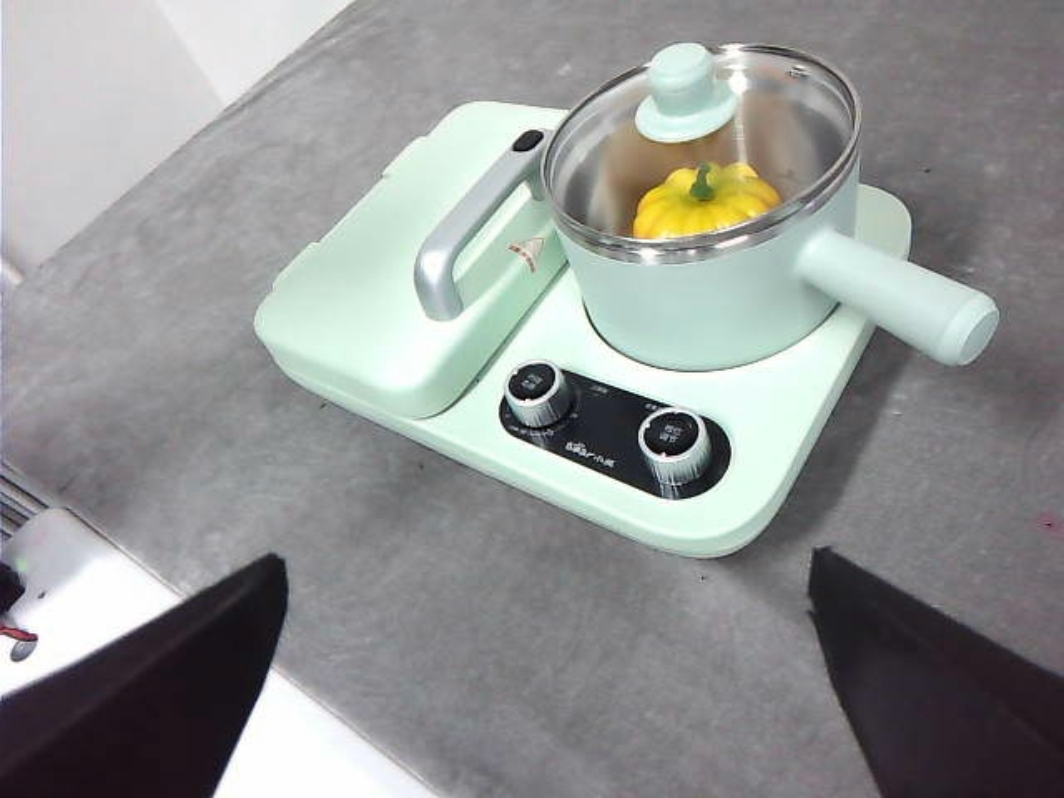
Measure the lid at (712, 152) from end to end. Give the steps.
True size ≈ 15.5 cm
Edge pixels: (547, 152), (857, 152)
Apparent size = 857 - 547 = 310 px
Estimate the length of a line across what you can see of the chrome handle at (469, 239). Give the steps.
True size ≈ 13.0 cm
Edge pixels: (423, 304), (545, 132)
Apparent size = √((545 - 423)² + (304 - 132)²) = 211 px
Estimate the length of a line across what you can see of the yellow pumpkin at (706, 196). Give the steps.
True size ≈ 7.1 cm
Edge pixels: (637, 213), (767, 183)
Apparent size = √((767 - 637)² + (213 - 183)²) = 133 px
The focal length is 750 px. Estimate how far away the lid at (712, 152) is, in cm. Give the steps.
Distance from the camera = focal length × true size / apparent size = 750 × 15.5 / 310 = 37.5 cm
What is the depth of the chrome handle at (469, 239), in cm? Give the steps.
Distance from the camera = focal length × true size / apparent size = 750 × 13.0 / 211 = 46.2 cm
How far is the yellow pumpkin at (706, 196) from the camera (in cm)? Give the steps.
Distance from the camera = focal length × true size / apparent size = 750 × 7.1 / 133 = 40.0 cm
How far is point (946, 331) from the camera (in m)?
0.300
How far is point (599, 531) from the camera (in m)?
0.422
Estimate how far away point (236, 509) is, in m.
0.511
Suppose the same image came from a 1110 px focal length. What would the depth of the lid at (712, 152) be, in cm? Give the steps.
Distance from the camera = focal length × true size / apparent size = 1110 × 15.5 / 310 = 55.5 cm
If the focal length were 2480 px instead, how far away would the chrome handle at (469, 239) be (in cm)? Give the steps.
Distance from the camera = focal length × true size / apparent size = 2480 × 13.0 / 211 = 152.8 cm
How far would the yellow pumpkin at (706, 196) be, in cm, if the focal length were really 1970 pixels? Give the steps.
Distance from the camera = focal length × true size / apparent size = 1970 × 7.1 / 133 = 105.2 cm
